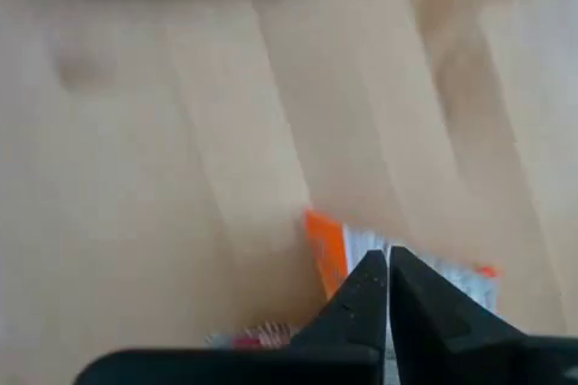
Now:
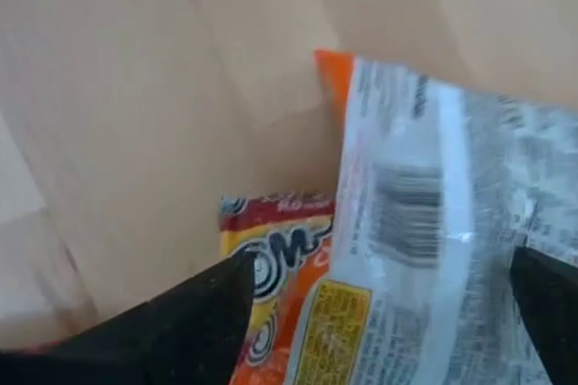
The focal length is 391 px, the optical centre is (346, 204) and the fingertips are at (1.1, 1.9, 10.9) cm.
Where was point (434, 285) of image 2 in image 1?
out of view
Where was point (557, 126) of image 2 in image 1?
[472, 280]
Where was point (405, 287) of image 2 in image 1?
out of view
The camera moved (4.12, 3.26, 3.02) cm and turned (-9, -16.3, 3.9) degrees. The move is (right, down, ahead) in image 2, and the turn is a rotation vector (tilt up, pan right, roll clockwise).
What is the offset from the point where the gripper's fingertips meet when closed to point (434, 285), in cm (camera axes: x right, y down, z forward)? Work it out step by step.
Same point in image 1: out of view, so can't triangulate
Depth ≈ 10.4 cm
Right of the camera = (x − centre x) × depth ÷ focal length = (434 − 346) × 10.4 ÷ 391 = 2.3 cm
Down from the camera = (y − centre y) × depth ÷ focal length = (285 − 204) × 10.4 ÷ 391 = 2.2 cm
Offset = (right, down, depth) − fingertips = (2.3, 2.2, 10.4) − (1.1, 1.9, 10.9) = (1.2, 0.3, -0.5) cm
Is that point where the fingertips would close? yes
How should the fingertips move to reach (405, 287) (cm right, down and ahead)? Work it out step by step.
Same point in image 1: out of view, so can't triangulate
Depth ≈ 10.4 cm
Right of the camera = (x − centre x) × depth ÷ focal length = (405 − 346) × 10.4 ÷ 391 = 1.6 cm
Down from the camera = (y − centre y) × depth ÷ focal length = (287 − 204) × 10.4 ÷ 391 = 2.2 cm
Offset = (right, down, depth) − fingertips = (1.6, 2.2, 10.4) − (1.1, 1.9, 10.9) = (0.5, 0.3, -0.5) cm
Is that point where the fingertips would close? yes
